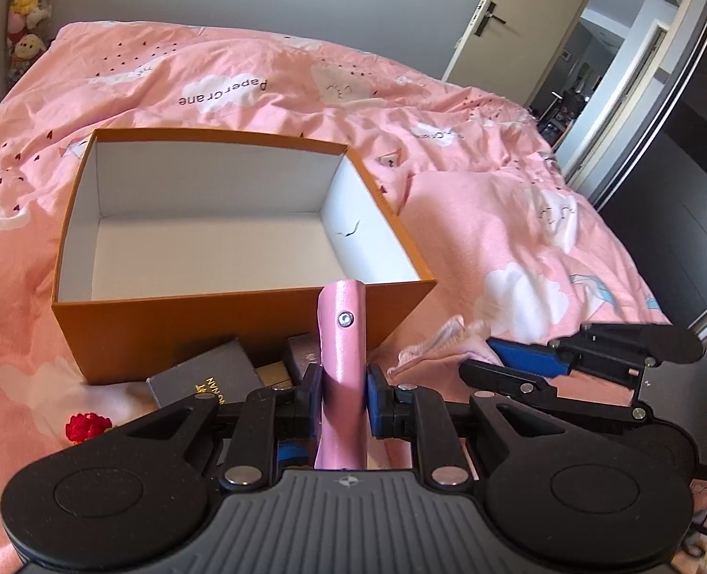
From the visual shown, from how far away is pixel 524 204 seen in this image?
577mm

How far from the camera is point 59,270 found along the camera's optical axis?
0.159 metres

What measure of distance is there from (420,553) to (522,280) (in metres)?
0.418

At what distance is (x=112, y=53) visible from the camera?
1.917 feet

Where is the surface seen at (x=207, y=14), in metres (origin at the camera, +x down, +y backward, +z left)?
(-1.374, -1.261, 0.724)

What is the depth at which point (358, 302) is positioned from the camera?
144 millimetres

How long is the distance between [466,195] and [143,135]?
0.431 meters

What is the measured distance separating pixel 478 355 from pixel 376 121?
2.288ft

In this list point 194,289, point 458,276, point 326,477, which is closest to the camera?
point 326,477

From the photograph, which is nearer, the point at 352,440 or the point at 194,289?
the point at 352,440

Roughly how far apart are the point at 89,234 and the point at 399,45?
2.009m

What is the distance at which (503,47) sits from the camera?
166.4 centimetres

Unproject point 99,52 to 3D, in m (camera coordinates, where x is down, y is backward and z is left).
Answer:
(-0.597, -0.561, 0.640)

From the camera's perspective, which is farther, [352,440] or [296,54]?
[296,54]

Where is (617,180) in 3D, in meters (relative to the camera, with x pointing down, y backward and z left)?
(-0.616, -1.545, -1.526)

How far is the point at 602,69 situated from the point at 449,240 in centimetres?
617.4

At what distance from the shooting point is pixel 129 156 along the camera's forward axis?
28.6 centimetres

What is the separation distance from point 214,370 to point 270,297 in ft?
0.209

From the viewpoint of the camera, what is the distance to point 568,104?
138.16 inches

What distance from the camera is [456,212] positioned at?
1.541ft

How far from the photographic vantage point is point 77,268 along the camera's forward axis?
20.9 cm

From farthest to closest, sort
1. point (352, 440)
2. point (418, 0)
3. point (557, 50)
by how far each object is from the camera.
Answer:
point (557, 50), point (418, 0), point (352, 440)

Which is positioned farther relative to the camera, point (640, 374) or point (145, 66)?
point (145, 66)
